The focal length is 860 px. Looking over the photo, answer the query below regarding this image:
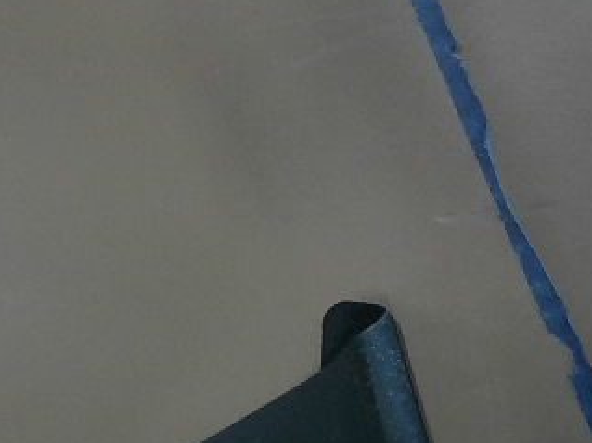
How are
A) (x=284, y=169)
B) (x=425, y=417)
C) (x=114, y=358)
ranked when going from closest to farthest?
(x=425, y=417) < (x=284, y=169) < (x=114, y=358)

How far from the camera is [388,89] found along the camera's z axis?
0.350 m

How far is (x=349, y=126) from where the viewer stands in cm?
35.8

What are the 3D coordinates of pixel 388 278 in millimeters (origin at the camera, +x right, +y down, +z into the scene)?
(38, 24, 349)

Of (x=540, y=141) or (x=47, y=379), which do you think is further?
(x=47, y=379)

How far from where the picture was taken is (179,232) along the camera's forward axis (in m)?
0.398

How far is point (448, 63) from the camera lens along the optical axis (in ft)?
1.108

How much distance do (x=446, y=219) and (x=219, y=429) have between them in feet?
0.462

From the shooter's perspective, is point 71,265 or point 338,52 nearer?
point 338,52

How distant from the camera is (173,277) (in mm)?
400

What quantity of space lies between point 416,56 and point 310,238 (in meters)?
0.088

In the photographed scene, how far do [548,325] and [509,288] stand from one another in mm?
20

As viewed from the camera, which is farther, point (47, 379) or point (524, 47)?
point (47, 379)

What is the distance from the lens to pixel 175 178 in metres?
0.399

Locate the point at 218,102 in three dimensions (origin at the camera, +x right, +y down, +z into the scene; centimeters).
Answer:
(-3.5, -5.3, 38.9)

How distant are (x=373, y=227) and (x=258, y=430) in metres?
0.103

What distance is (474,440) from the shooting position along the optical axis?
1.089 feet

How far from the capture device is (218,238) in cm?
38.8

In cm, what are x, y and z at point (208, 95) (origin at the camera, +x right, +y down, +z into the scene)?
(-3.9, -5.7, 39.1)

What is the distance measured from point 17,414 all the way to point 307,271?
0.591ft

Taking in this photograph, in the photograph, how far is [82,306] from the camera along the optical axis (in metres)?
0.424

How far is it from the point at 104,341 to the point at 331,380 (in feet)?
0.413

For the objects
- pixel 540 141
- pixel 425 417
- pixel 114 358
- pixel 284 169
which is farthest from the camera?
pixel 114 358
